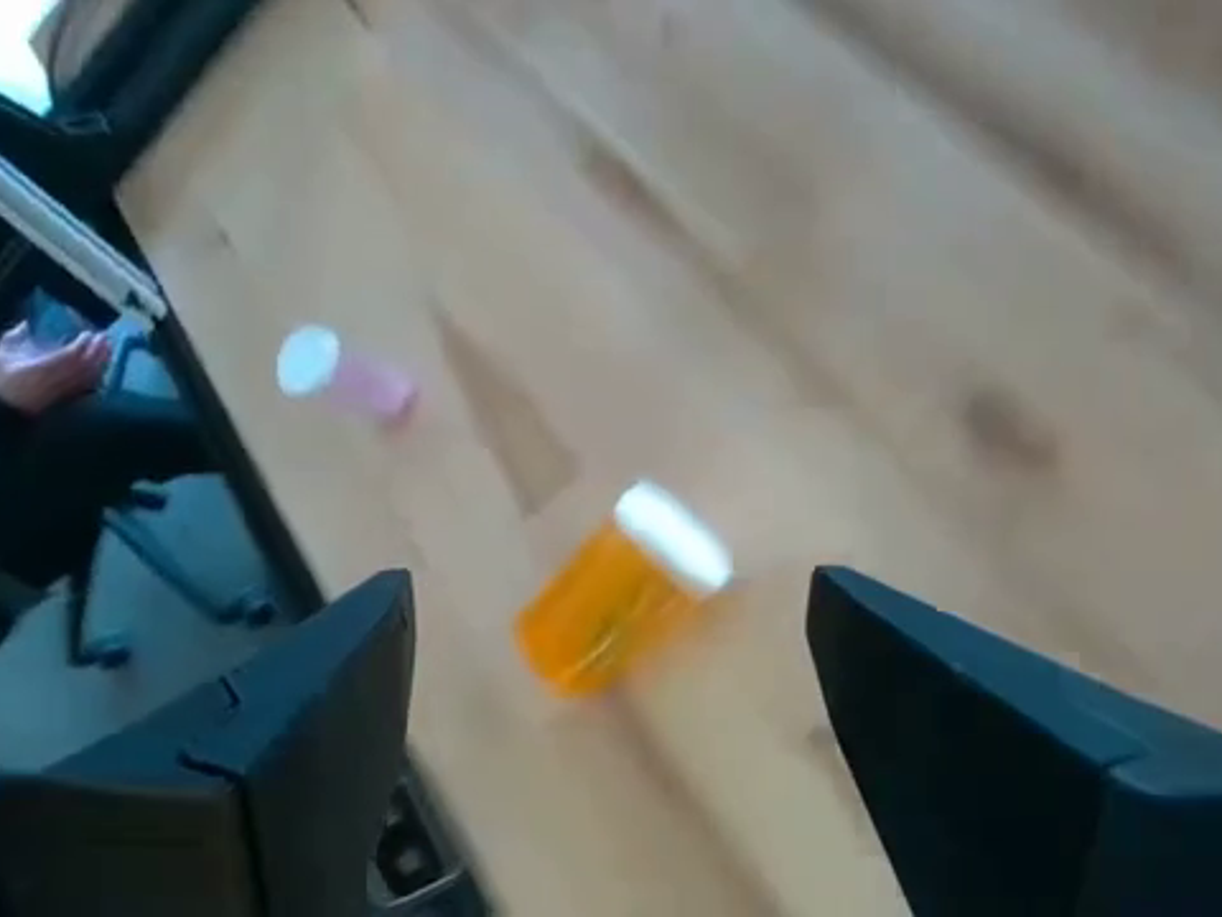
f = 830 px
Query: For the white cap @ column 311, row 347, the stationary target, which direction must the orange medicine bottle be moved horizontally in the image?
Result: left
Query: Is the orange medicine bottle less wide than 2.3 centimetres? Return a boolean.
Result: False
Query: In this photo, which way must the orange medicine bottle travel vertically to reach the white cap @ column 311, row 347: up or down?
Result: up
